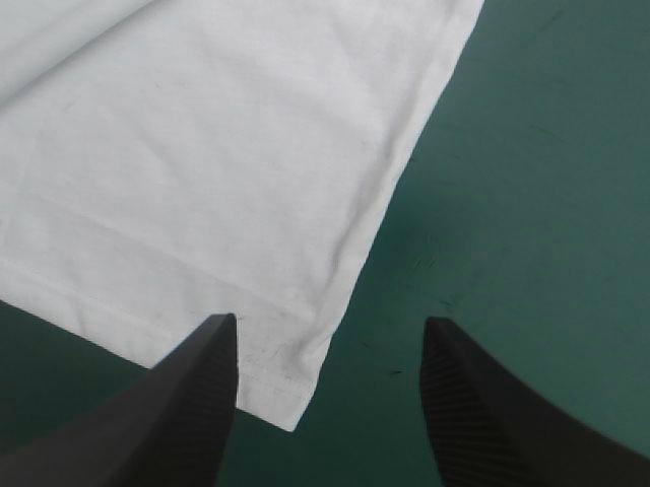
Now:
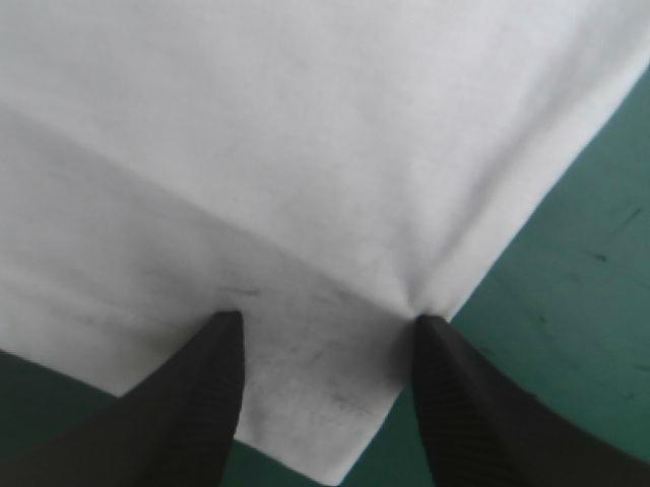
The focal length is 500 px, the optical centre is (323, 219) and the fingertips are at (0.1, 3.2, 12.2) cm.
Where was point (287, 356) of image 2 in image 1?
[260, 356]
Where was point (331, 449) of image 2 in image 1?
[286, 408]
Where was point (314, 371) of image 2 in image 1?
[274, 362]
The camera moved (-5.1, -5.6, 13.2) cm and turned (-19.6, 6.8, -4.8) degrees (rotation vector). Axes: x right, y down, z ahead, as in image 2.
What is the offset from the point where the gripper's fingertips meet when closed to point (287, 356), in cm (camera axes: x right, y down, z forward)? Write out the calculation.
Same point in image 1: (260, 356)
Lens distortion: small
Corrected for the turn = (260, 356) rotated by (19.6, -6.8, 4.8) degrees = (197, 175)
Disparity in y = 175 − 356 = -181 px
Pixels from centre = 175 − 219 = -44 px
Depth = (focal length × move down − pixels from centre × move ahead) ÷ disparity = (500 × (-5.6) − (-44) × 13.2) ÷ (-181) = (-2800 − (-580.8)) ÷ (-181) = -2219.2 ÷ (-181) = 12.3 cm
Right of the camera = (x − centre x) × depth ÷ focal length = (287 − 323) × 12.3 ÷ 500 = -0.9 cm
Down from the camera = (y − centre y) × depth ÷ focal length = (356 − 219) × 12.3 ÷ 500 = 3.4 cm
Offset = (right, down, depth) − fingertips = (-0.9, 3.4, 12.3) − (0.1, 3.2, 12.2) = (-1.0, 0.2, 0.1) cm
Between the fingers? yes
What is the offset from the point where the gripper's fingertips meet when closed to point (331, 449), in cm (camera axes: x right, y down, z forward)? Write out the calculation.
Same point in image 1: (286, 408)
Lens distortion: small
Corrected for the turn = (286, 408) rotated by (19.6, -6.8, 4.8) degrees = (221, 224)
Disparity in y = 224 − 449 = -225 px
Pixels from centre = 224 − 219 = 5 px
Depth = (focal length × move down − pixels from centre × move ahead) ÷ disparity = (500 × (-5.6) − 5 × 13.2) ÷ (-225) = (-2800 − 66) ÷ (-225) = -2866 ÷ (-225) = 12.7 cm
Right of the camera = (x − centre x) × depth ÷ focal length = (331 − 323) × 12.7 ÷ 500 = 0.2 cm
Down from the camera = (y − centre y) × depth ÷ focal length = (449 − 219) × 12.7 ÷ 500 = 5.8 cm
Offset = (right, down, depth) − fingertips = (0.2, 5.8, 12.7) − (0.1, 3.2, 12.2) = (0.1, 2.6, 0.5) cm
Between the fingers? no
